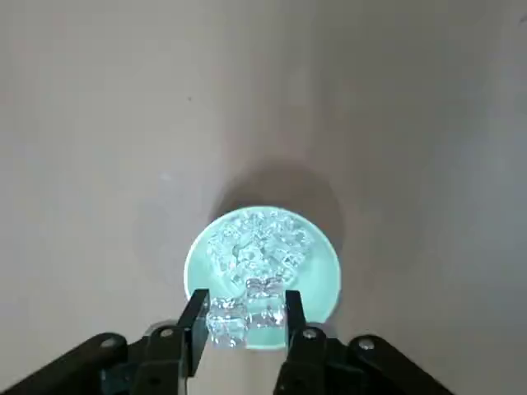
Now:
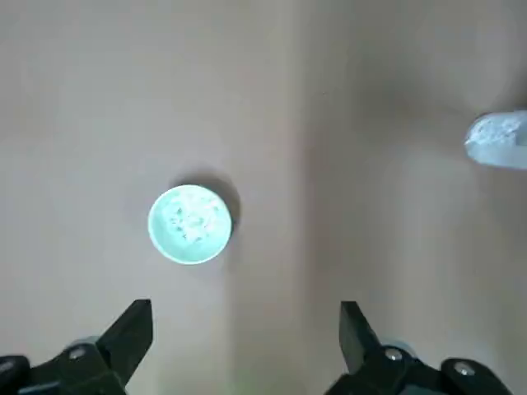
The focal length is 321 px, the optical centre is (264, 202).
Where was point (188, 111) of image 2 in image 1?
[245, 71]
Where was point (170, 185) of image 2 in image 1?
[208, 208]
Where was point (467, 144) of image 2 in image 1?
out of view
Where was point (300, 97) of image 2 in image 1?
[461, 45]
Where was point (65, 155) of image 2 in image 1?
[21, 152]
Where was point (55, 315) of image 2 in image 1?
out of view
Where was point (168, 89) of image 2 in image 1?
[207, 28]
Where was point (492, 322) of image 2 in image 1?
out of view
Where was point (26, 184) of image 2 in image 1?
out of view
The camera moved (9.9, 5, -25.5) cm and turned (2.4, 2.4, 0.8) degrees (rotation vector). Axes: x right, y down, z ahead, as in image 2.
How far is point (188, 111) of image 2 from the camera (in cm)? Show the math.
Match in image 1: (245, 71)
Lens distortion: small
Corrected for the turn = (245, 71) rotated by (-2.4, -2.4, -0.8) degrees = (230, 86)
Disparity in x = 230 - 188 = 42 px
Pixels from centre = 230 - 264 = -34 px
Depth = (focal length · move right - pixels from centre · move ahead) / disparity = (321 · 9.9 - (-34) · (-25.5)) / 42 = (3177.9 - 867) / 42 = 2310.9 / 42 = 55.0 cm
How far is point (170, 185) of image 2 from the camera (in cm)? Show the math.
Match in image 1: (208, 208)
Lens distortion: small
Corrected for the turn = (208, 208) rotated by (-2.4, -2.4, -0.8) degrees = (194, 222)
Disparity in y = 222 - 185 = 37 px
Pixels from centre = 222 - 202 = 20 px
Depth = (focal length · move down - pixels from centre · move ahead) / disparity = (321 · 5 - 20 · (-25.5)) / 37 = (1605 - (-510)) / 37 = 2115 / 37 = 57.2 cm
